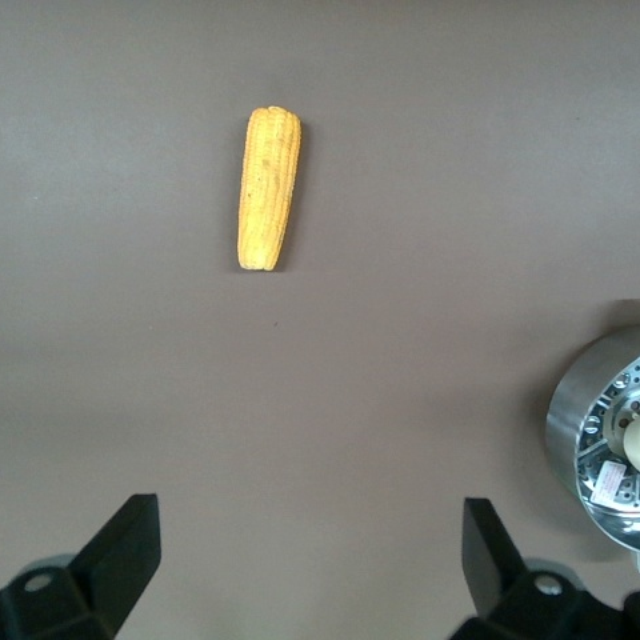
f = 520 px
Measured at the fingertips, my distance to the corn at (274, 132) is 40 centimetres.
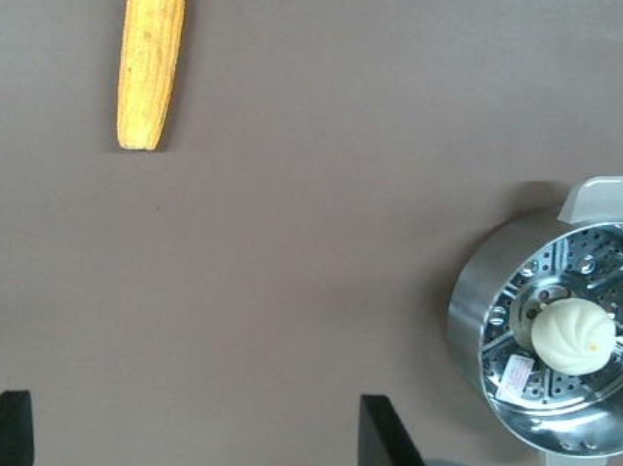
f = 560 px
Measured at the fingertips, my distance to the corn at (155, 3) is 40 centimetres.
